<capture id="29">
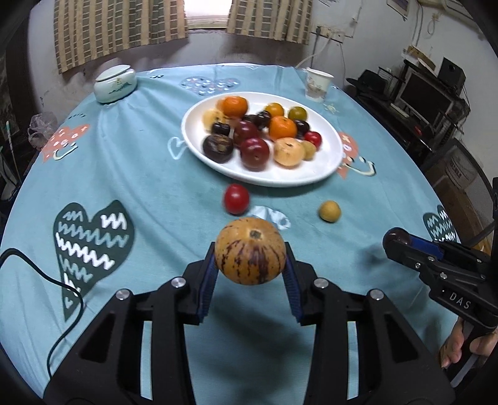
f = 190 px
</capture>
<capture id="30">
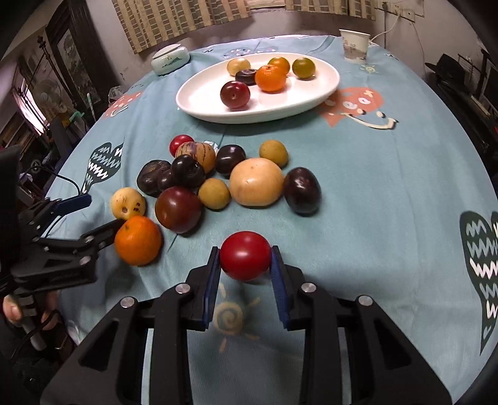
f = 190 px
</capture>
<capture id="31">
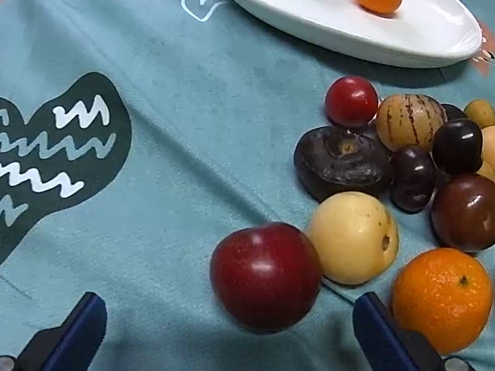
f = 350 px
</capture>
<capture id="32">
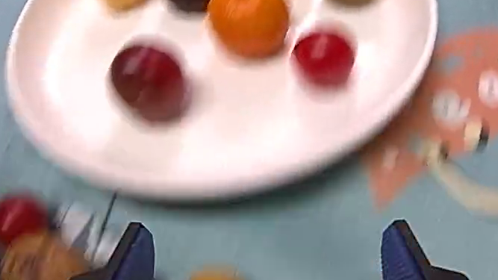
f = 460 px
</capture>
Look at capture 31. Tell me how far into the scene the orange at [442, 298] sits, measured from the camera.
It's about 108 mm away.

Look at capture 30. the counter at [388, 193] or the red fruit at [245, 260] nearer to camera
The red fruit.

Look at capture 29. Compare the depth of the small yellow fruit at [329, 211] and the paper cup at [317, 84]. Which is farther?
It would be the paper cup.

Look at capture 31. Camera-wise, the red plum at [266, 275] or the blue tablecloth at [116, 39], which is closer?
The red plum.

